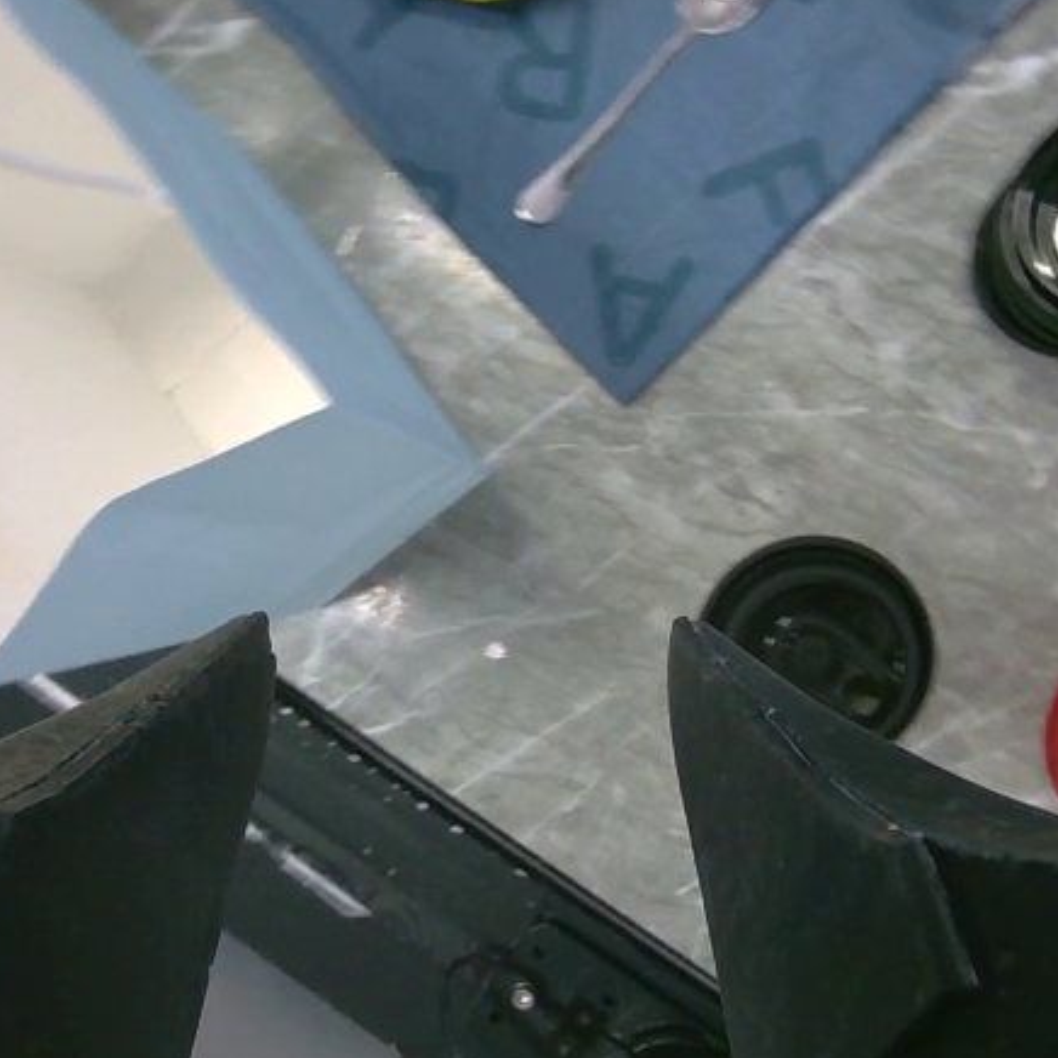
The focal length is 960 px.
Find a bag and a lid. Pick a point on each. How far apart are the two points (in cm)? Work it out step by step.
Bag: pixel (74, 389), depth ≈ 37.8 cm
Lid: pixel (816, 607), depth ≈ 34.8 cm
Gap across the image ≈ 29.7 cm
Depth gap = 37.8 − 34.8 = 3.0 cm
Straight-line distance = √(gap across the image² + depth gap²) = √(29.7² + 3.0²) = 29.9 cm
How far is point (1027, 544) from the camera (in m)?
0.43
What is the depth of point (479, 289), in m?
0.47
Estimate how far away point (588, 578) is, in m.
0.46
